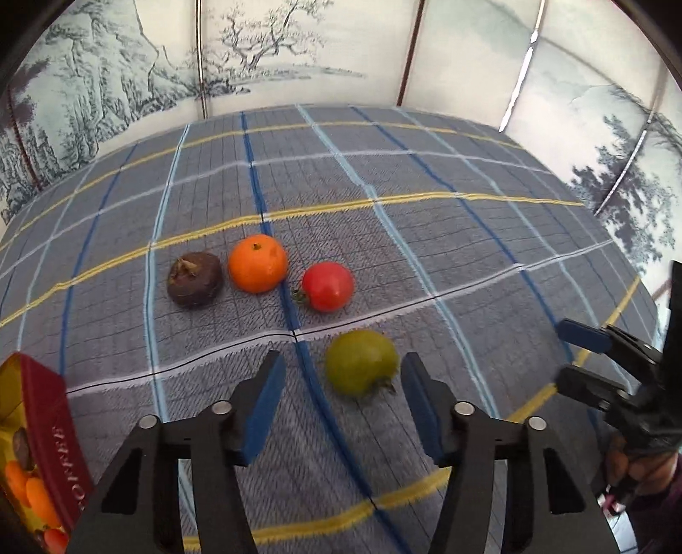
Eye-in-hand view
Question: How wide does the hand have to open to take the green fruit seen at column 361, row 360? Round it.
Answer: 4 cm

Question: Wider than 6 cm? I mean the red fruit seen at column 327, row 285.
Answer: no

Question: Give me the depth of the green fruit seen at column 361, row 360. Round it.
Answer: 12 cm

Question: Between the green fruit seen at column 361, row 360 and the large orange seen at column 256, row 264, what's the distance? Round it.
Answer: 8 cm

